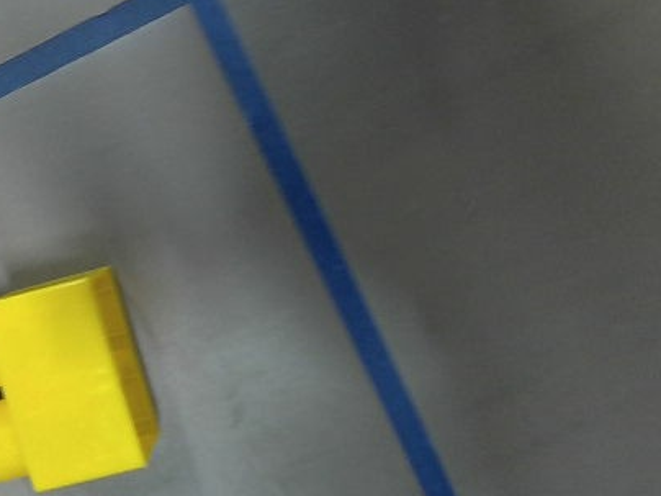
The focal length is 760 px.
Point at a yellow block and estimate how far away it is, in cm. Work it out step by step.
Pixel: (72, 419)
Edge pixels: (19, 291), (75, 481)
Span in pixels = √((75 - 19)² + (481 - 291)²) = 198 px
Actual span ≈ 6.2 cm
Depth = focal length × actual span / span in pixels = 760 × 6.2 / 198 = 23.8 cm
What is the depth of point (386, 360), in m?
0.261
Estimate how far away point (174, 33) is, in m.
0.253
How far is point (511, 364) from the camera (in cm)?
25.9
